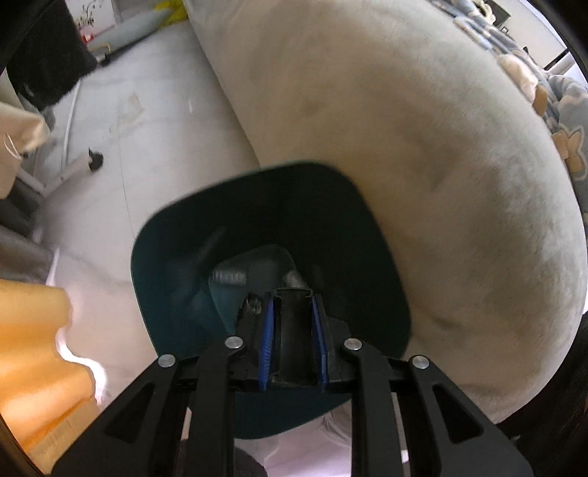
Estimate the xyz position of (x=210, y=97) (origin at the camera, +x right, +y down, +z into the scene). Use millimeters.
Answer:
(-230, -412, 512)

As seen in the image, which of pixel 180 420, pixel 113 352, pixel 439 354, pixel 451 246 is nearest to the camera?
pixel 180 420

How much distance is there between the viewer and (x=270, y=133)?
12.01 inches

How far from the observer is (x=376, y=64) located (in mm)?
119

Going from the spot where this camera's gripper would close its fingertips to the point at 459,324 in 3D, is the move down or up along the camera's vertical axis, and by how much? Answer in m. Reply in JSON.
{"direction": "down", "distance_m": 0.031}

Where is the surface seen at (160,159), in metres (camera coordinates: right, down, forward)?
(-0.319, -0.203, 0.453)

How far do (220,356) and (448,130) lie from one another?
0.166 meters

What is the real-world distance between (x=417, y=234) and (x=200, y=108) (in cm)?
60.5

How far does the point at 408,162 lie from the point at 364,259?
0.399 ft

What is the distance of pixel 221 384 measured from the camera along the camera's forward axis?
5.6cm

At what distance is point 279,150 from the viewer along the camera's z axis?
0.300 m

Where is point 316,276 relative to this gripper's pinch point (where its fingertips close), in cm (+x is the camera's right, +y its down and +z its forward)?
(4.3, 2.3, 25.4)

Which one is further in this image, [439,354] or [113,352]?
[113,352]

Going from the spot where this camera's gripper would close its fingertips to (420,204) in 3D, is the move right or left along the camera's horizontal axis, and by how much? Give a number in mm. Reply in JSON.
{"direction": "right", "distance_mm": 93}

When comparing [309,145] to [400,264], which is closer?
[400,264]

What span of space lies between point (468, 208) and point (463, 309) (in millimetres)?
78

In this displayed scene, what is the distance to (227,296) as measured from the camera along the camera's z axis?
41.1cm

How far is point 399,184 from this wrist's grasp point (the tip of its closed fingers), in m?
0.115

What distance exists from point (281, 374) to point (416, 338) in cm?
16.1

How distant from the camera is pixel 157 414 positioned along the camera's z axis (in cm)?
4.0

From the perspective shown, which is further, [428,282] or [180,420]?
[428,282]

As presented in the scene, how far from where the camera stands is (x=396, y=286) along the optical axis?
0.197 metres

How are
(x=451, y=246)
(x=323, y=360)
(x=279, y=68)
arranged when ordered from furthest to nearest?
(x=279, y=68)
(x=451, y=246)
(x=323, y=360)

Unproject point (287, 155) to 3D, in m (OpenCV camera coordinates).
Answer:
(-0.006, -0.116, 0.282)

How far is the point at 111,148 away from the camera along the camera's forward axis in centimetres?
42.9

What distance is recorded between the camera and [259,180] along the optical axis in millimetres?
203

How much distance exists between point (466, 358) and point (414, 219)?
12.9 cm
